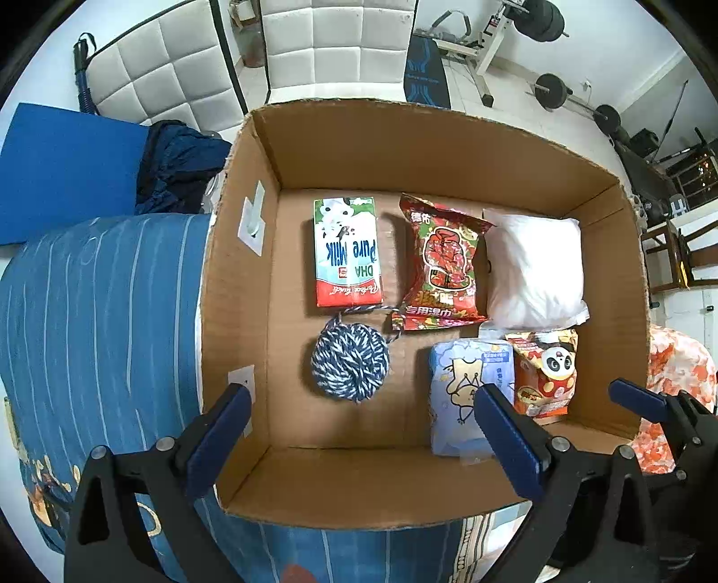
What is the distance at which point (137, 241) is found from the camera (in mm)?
241

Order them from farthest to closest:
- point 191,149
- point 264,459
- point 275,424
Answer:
point 191,149 → point 275,424 → point 264,459

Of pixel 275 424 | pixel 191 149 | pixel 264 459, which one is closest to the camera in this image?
pixel 264 459

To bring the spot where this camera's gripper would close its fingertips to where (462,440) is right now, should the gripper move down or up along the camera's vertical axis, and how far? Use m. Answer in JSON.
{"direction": "down", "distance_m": 0.067}

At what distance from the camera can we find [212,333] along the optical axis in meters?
0.14

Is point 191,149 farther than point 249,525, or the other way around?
point 191,149

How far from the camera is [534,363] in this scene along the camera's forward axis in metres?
0.18

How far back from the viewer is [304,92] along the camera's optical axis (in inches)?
24.79

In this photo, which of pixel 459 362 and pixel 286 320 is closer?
pixel 459 362

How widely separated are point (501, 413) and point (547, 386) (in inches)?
5.18

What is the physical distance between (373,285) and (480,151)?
14.5cm

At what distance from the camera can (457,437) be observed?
0.588 feet

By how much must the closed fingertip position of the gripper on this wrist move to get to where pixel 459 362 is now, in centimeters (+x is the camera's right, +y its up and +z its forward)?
(7.3, -0.9, 6.3)

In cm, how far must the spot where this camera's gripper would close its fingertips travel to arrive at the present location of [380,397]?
11.8

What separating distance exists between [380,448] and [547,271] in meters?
0.22

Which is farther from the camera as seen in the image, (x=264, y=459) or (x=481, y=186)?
(x=481, y=186)

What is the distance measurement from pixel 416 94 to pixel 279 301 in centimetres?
116.3

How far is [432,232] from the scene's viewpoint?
0.23m

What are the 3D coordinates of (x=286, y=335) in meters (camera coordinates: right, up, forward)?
(-0.067, -0.029, 0.241)

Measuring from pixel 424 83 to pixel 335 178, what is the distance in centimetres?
115.3

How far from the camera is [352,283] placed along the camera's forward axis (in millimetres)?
214

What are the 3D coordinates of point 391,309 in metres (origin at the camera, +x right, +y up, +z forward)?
(0.027, -0.005, 0.249)

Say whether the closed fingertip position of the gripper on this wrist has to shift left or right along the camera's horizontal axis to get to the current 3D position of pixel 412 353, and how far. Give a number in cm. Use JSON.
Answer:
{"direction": "right", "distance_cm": 4.6}

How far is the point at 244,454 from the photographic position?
160 mm

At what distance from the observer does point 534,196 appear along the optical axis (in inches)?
9.12

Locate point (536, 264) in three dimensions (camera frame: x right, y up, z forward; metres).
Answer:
(0.146, 0.033, 0.198)

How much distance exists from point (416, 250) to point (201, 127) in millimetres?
747
